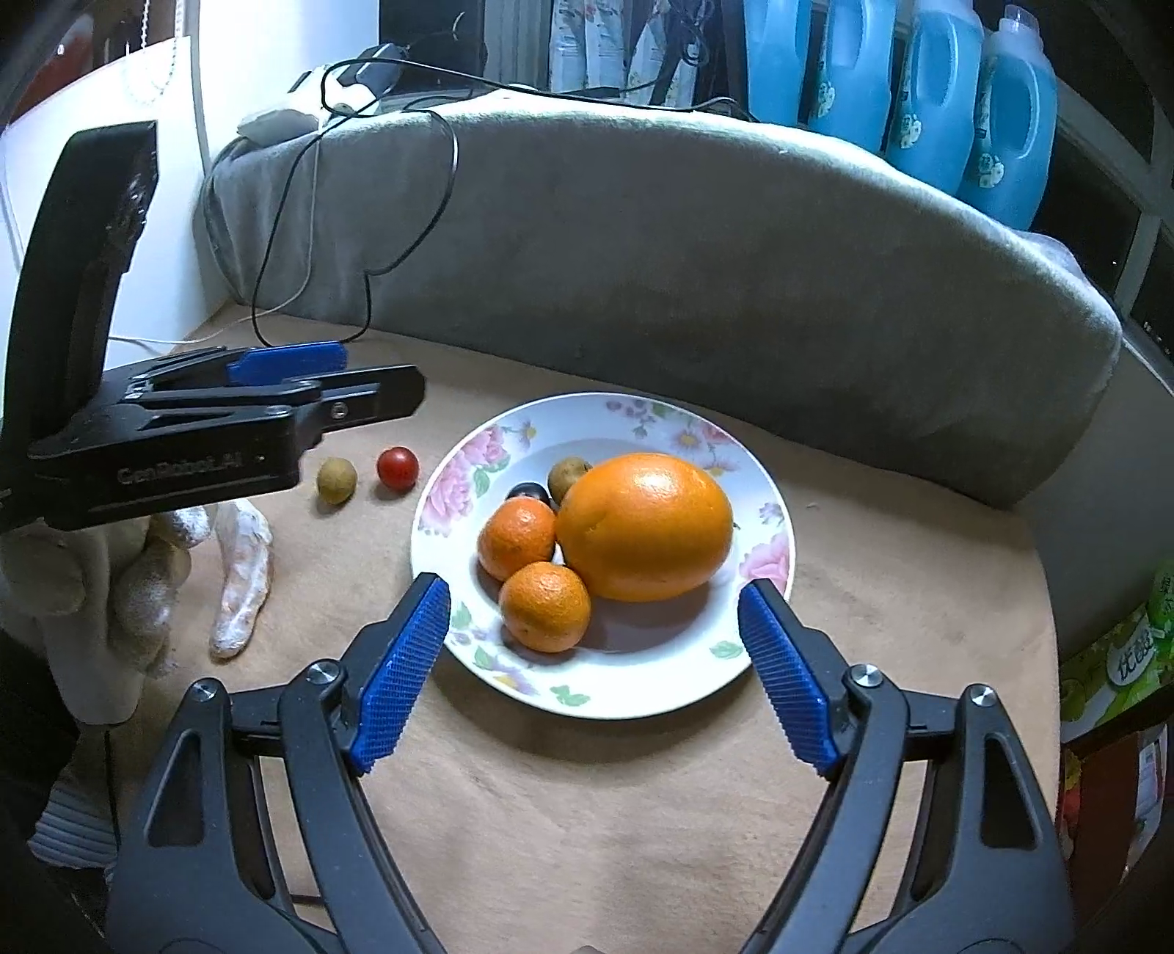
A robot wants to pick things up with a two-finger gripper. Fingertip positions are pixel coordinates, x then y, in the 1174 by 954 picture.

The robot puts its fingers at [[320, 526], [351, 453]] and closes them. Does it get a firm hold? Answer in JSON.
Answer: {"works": true}

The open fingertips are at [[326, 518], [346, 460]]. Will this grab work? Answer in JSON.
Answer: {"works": true}

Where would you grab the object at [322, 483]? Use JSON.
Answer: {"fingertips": [[316, 510], [365, 466]]}

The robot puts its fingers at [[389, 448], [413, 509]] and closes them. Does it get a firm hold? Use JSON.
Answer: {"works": true}

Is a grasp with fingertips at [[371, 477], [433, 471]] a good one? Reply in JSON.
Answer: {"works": true}

